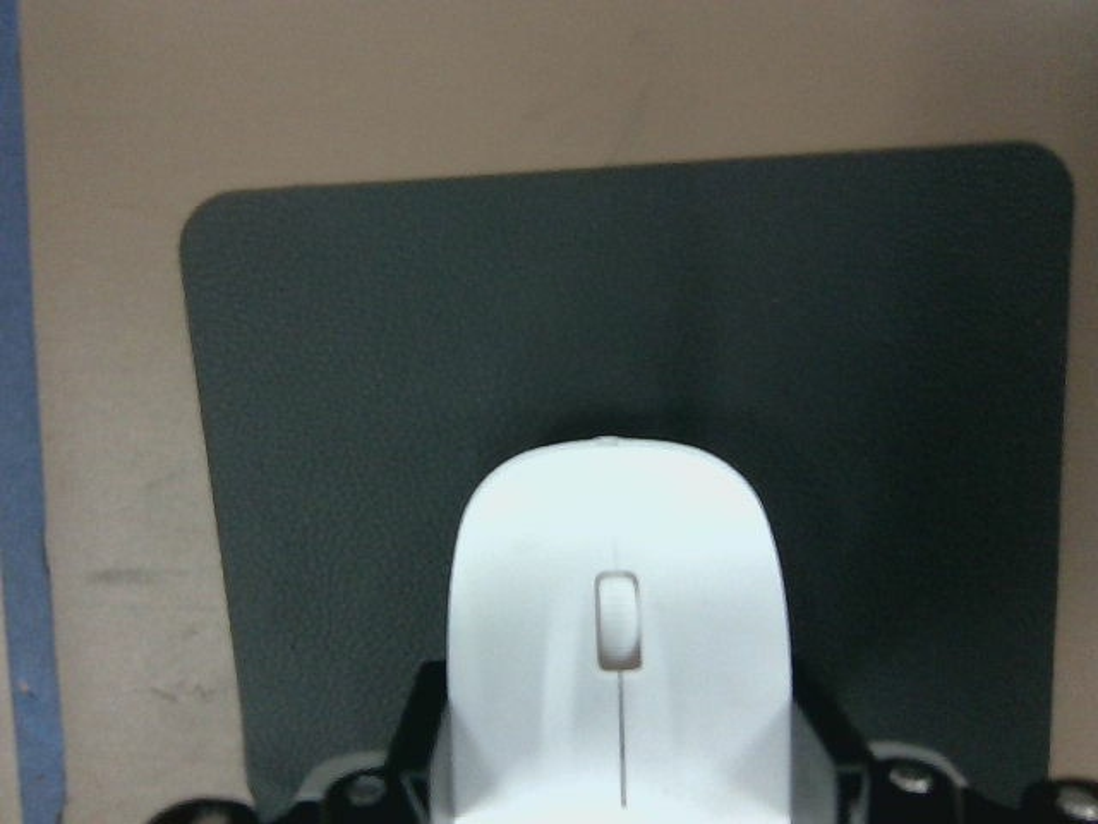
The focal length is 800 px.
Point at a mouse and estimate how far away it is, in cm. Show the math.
Pixel: (620, 682)
Edge pixels: (448, 630), (788, 630)
Span in pixels = 788 - 448 = 340 px
Actual span: about 5.7 cm
Distance from the camera = focal length * actual span / span in pixels = 800 * 5.7 / 340 = 13.4 cm
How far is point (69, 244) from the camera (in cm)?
15.1
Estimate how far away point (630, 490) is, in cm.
13.7
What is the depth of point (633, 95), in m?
0.147
